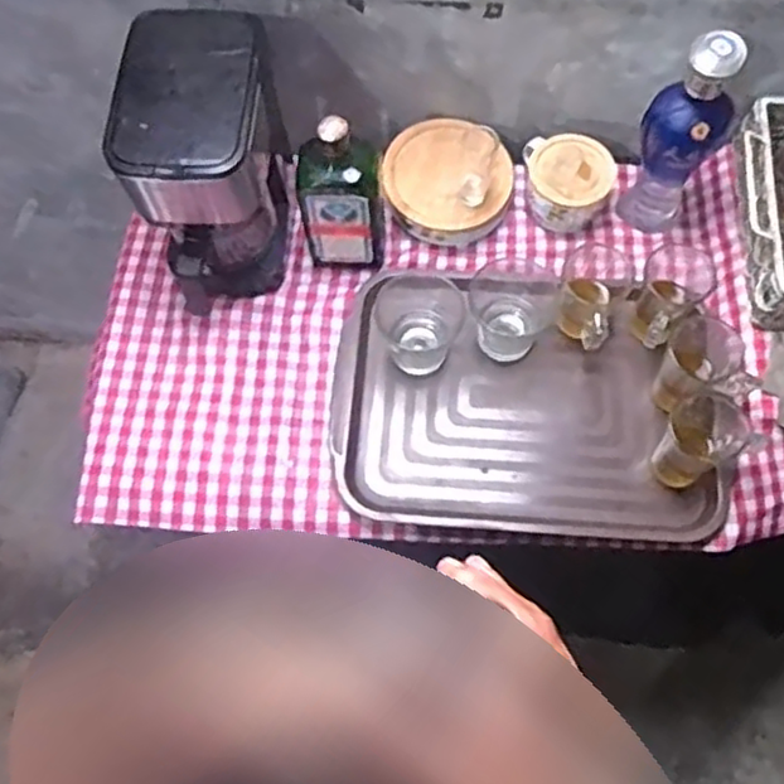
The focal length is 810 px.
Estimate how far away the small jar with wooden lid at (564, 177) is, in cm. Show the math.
Opposite edges: (570, 132), (570, 233)
True size ≈ 12.1 cm
Size in the image = 233 - 132 = 101 px
Depth = focal length · true size / size in the image = 810 · 12.1 / 101 = 97.0 cm
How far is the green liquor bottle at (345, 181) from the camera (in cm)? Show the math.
Opposite edges: (332, 114), (348, 266)
True size ≈ 16.9 cm
Size in the image = √((348 - 332)² + (266 - 114)²) = 153 px
Depth = focal length · true size / size in the image = 810 · 16.9 / 153 = 89.5 cm
